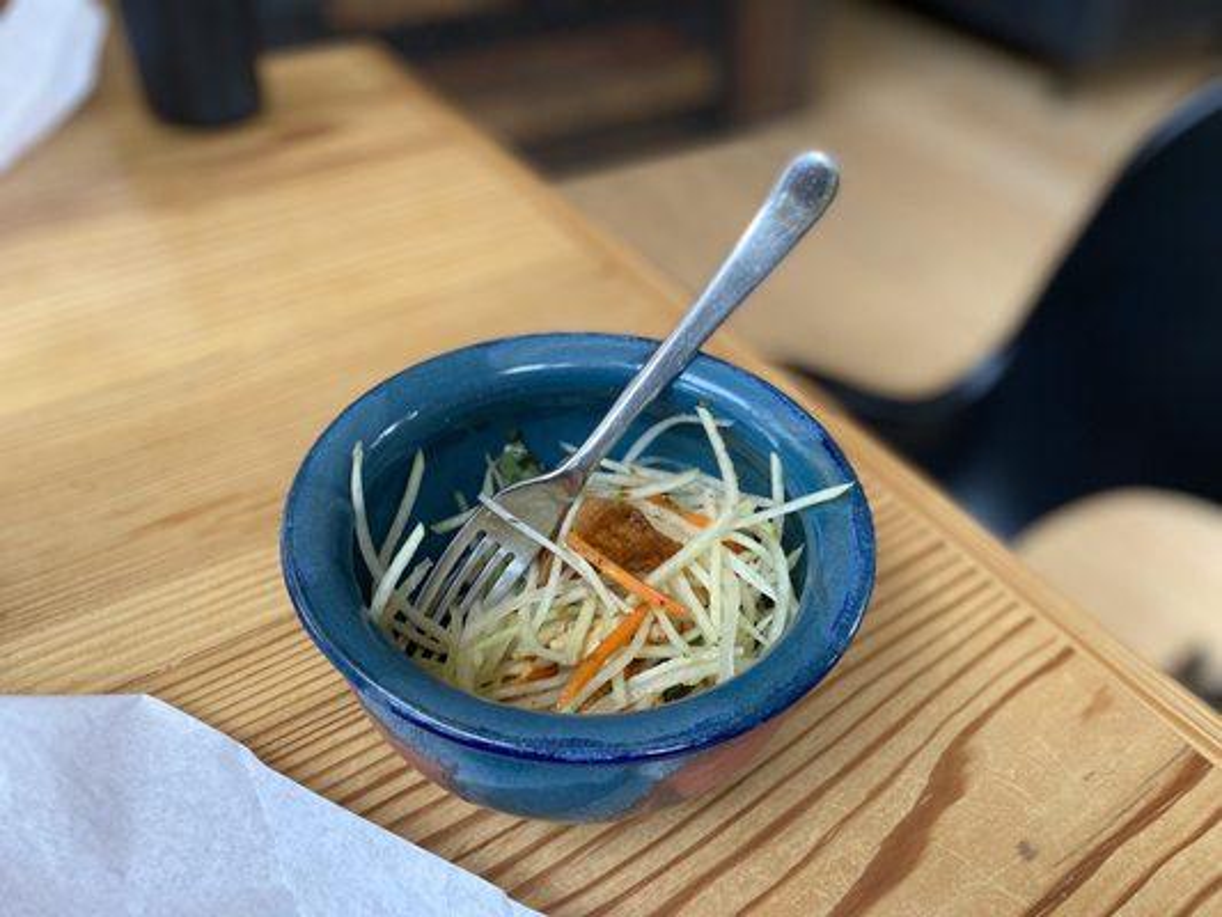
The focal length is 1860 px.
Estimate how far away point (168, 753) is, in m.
0.470
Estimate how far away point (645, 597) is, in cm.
48.5
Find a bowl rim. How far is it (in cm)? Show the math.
Pixel: (615, 727)
Endpoints: (290, 594), (858, 622)
Apparent span = sqrt((858 - 290)^2 + (622 - 594)^2) = 569 px
Physical span ≈ 12.7 cm
Distance from the camera = focal length * physical span / apparent span = 1860 * 12.7 / 569 = 41.5 cm
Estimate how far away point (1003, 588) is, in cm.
53.3
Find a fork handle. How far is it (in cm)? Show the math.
Pixel: (718, 299)
Endpoints: (569, 484), (831, 159)
Apparent span = sqrt((831 - 569)^2 + (484 - 159)^2) = 417 px
Physical span ≈ 11.6 cm
Distance from the camera = focal length * physical span / apparent span = 1860 * 11.6 / 417 = 51.7 cm
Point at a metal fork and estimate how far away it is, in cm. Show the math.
Pixel: (560, 487)
Endpoints: (436, 615), (835, 166)
Apparent span = sqrt((835 - 436)^2 + (615 - 166)^2) = 601 px
Physical span ≈ 16.3 cm
Distance from the camera = focal length * physical span / apparent span = 1860 * 16.3 / 601 = 50.4 cm
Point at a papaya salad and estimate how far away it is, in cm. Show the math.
Pixel: (604, 583)
Endpoints: (365, 610), (851, 487)
Apparent span = sqrt((851 - 365)^2 + (610 - 487)^2) = 501 px
Physical span ≈ 13.1 cm
Distance from the camera = focal length * physical span / apparent span = 1860 * 13.1 / 501 = 48.6 cm
